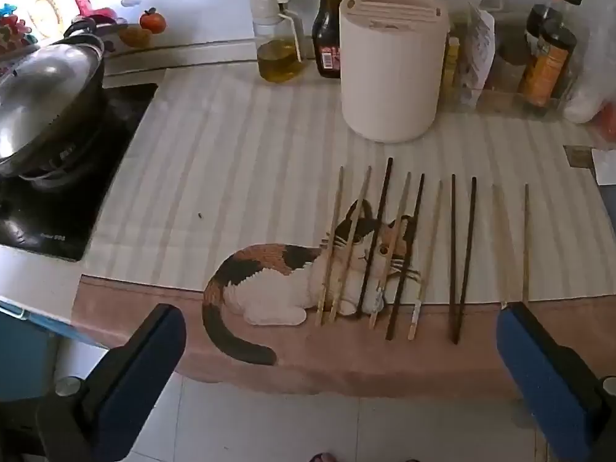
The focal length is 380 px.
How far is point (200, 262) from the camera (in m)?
0.471
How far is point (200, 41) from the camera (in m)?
0.674
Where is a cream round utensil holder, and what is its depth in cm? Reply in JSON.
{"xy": [393, 64], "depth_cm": 44.7}
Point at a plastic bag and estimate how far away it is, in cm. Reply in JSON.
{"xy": [613, 67], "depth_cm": 46.2}
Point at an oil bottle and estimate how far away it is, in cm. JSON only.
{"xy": [278, 43], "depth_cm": 59.5}
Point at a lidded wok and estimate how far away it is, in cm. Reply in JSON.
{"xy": [35, 114], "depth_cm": 45.7}
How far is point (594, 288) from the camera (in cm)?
42.4
